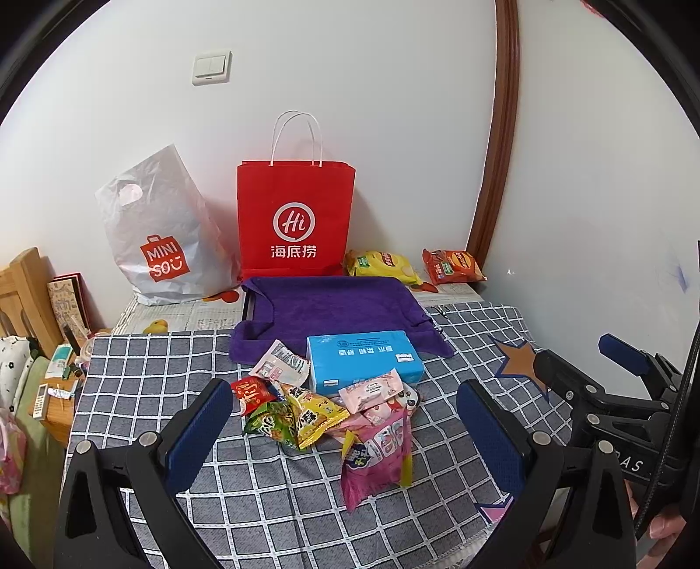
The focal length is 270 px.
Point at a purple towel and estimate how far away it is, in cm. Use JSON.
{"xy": [292, 309], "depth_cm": 52.6}
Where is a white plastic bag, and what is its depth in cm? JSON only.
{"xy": [164, 237], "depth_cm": 40.7}
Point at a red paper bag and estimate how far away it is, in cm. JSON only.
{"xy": [295, 206], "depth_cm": 49.7}
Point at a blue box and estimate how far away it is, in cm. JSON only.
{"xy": [344, 360], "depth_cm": 35.5}
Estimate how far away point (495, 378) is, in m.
0.419
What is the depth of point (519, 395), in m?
0.381
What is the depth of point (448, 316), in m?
0.566
